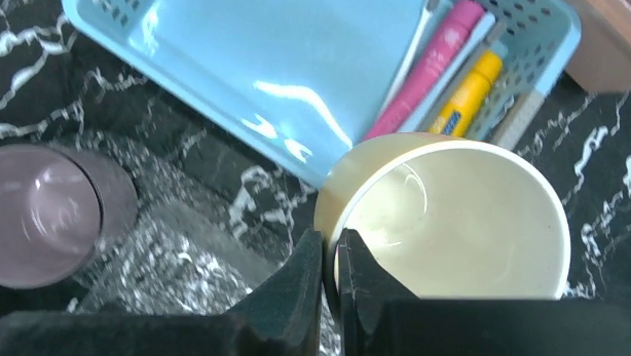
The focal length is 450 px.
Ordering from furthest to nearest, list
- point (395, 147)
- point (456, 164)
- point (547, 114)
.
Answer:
point (547, 114)
point (456, 164)
point (395, 147)

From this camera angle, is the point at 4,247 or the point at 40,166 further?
the point at 40,166

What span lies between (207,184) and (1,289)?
0.588ft

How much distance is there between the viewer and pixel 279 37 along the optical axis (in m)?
0.369

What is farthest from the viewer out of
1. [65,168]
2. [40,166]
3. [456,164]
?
[65,168]

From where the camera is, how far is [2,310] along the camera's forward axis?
36.1 cm

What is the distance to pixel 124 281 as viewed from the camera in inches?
11.20

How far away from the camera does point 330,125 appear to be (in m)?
0.375

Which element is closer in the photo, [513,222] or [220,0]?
[513,222]

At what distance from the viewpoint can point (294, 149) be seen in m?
0.373

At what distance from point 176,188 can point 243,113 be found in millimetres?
82

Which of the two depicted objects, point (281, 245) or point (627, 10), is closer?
point (627, 10)

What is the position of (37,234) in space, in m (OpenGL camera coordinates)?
(-0.213, -0.043, -0.350)

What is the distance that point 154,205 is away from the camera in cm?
36.8

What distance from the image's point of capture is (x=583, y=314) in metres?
0.032

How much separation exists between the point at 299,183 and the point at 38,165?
19.3cm

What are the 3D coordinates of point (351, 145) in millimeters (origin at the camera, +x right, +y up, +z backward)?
(31, 28, -377)

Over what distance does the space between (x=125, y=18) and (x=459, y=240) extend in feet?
0.961

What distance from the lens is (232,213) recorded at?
37.4 centimetres

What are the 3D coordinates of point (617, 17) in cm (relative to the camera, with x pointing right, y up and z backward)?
(20.2, 10.7, -28.5)

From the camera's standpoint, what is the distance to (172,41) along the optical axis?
14.23 inches

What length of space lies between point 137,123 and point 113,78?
1.57 inches

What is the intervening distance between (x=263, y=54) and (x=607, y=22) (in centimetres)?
25.3
